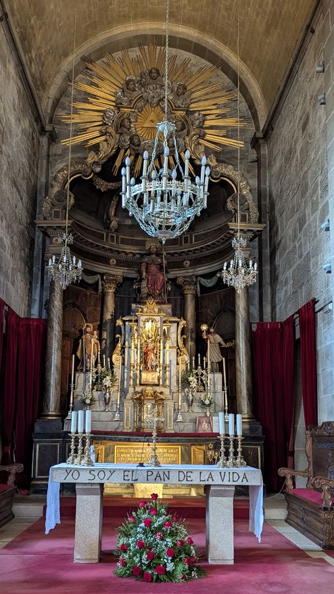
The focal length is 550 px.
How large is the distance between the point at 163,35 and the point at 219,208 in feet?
17.3

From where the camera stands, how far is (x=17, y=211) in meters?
11.8

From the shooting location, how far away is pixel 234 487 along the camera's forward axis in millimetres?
5929

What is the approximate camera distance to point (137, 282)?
13.7m

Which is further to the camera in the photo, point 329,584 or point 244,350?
point 244,350

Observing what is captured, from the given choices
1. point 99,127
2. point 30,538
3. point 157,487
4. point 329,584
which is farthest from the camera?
point 99,127

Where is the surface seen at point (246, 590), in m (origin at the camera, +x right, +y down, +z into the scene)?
(0.69, 2.55, 4.66)

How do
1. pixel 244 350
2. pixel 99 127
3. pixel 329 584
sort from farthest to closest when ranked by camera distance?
pixel 99 127 > pixel 244 350 > pixel 329 584

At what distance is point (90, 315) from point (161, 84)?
581cm

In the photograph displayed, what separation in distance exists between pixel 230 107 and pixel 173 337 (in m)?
6.90

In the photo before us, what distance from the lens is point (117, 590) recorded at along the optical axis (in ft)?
15.2

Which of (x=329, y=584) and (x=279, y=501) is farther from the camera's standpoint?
(x=279, y=501)

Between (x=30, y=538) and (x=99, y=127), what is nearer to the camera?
(x=30, y=538)

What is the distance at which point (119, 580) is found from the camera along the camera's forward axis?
4.95 m

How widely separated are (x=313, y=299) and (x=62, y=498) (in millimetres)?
5704

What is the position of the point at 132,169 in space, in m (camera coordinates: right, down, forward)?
(-0.88, -3.25, 14.39)

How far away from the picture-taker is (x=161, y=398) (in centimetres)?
1127

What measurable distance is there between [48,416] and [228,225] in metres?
5.57

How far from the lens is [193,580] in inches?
197

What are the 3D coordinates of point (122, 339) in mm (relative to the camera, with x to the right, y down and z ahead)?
(-991, 965, 12324)

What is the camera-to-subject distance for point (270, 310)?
13.2 metres

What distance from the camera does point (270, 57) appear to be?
13.4 metres

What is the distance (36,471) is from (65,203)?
5.66 m
